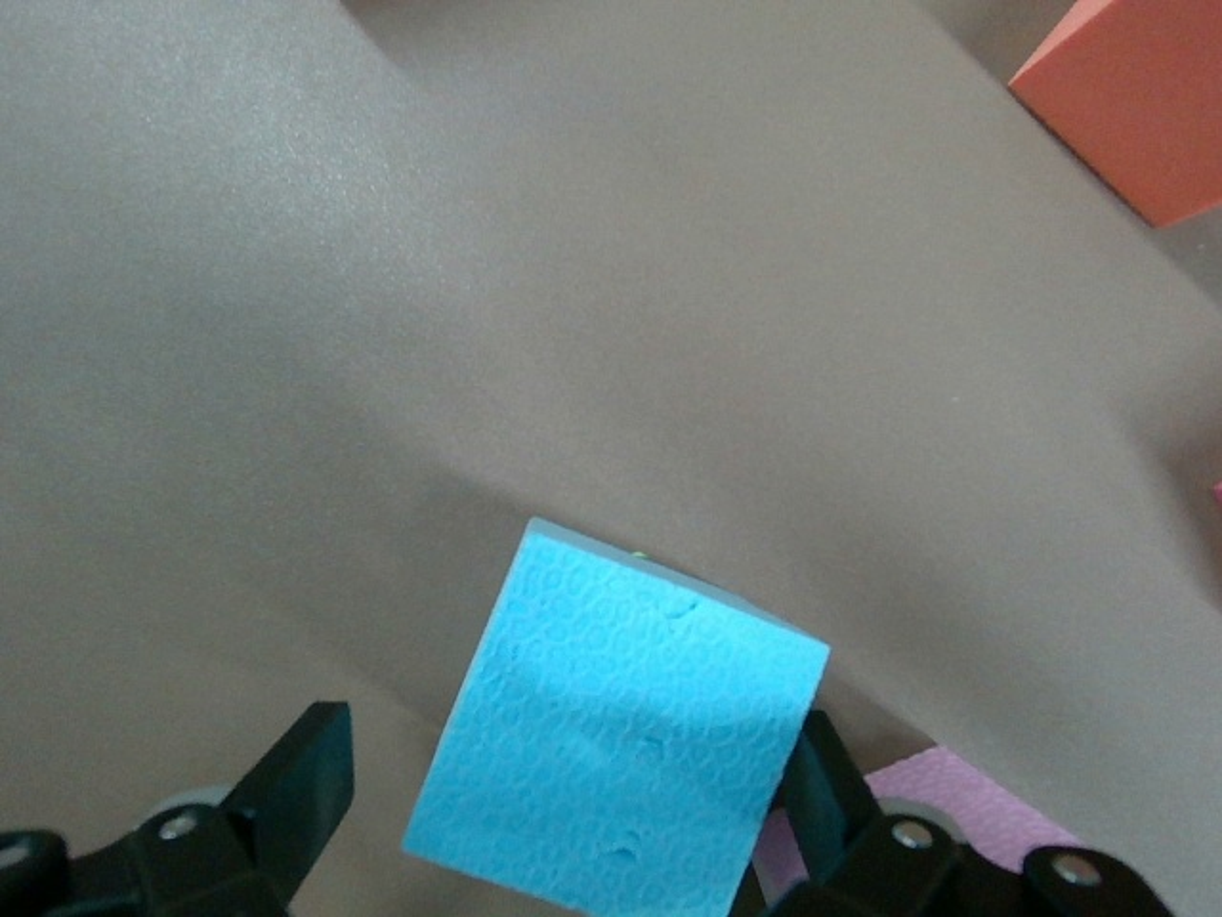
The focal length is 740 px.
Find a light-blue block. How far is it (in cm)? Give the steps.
Pixel: (621, 734)
Endpoints: (465, 681), (768, 800)
Apparent span = √((768 − 465)² + (800 − 681)²) = 326 px
True span ≈ 5.7 cm
Distance from the camera = focal length × true span / apparent span = 740 × 5.7 / 326 = 12.9 cm
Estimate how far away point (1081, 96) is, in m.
0.191
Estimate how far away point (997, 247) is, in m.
0.202
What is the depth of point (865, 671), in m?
0.196
